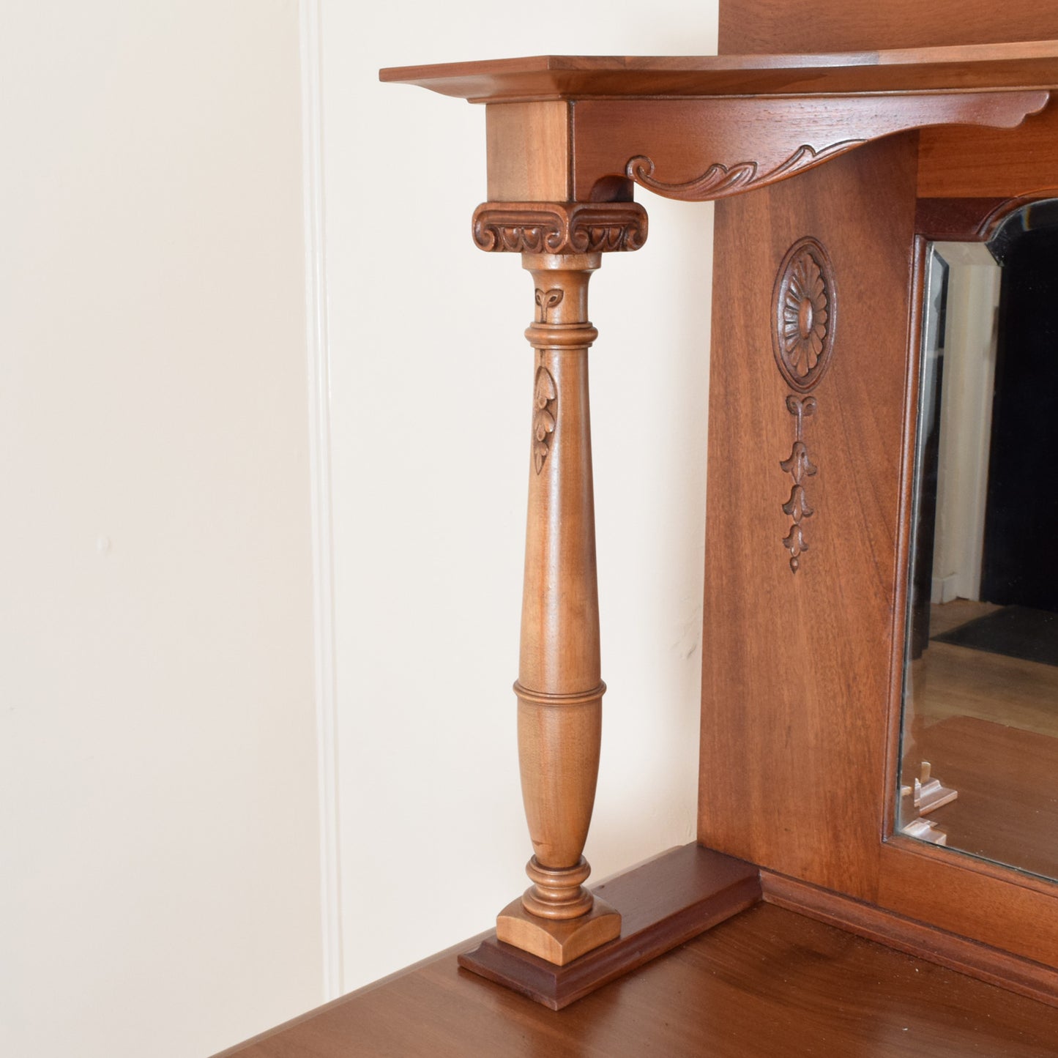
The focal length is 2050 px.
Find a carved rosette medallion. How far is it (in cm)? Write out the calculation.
Location: (803, 365)
Endpoints: (794, 572), (806, 238)
Size in the image = √((806 − 794)² + (572 − 238)²) = 334 px
Real size ≈ 23.4 cm
Depth = focal length × real size / size in the image = 2050 × 23.4 / 334 = 143.6 cm
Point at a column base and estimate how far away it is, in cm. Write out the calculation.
Location: (646, 925)
Endpoints: (499, 984), (755, 867)
Size in the image = √((755 − 499)² + (984 − 867)²) = 281 px
Real size ≈ 19.6 cm
Depth = focal length × real size / size in the image = 2050 × 19.6 / 281 = 143.0 cm
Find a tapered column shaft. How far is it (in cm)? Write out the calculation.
Location: (558, 567)
Endpoints: (558, 202), (563, 964)
Size in the image = √((563 − 558)² + (964 − 202)²) = 762 px
Real size ≈ 49.5 cm
Depth = focal length × real size / size in the image = 2050 × 49.5 / 762 = 133.2 cm
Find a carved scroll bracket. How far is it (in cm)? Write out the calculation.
Location: (758, 135)
Endpoints: (573, 154), (1046, 100)
Size in the image = √((1046 − 573)² + (154 − 100)²) = 476 px
Real size ≈ 29.3 cm
Depth = focal length × real size / size in the image = 2050 × 29.3 / 476 = 126.2 cm
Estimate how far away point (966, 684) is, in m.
1.40
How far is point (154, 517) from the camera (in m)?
1.90
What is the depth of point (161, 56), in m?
1.84
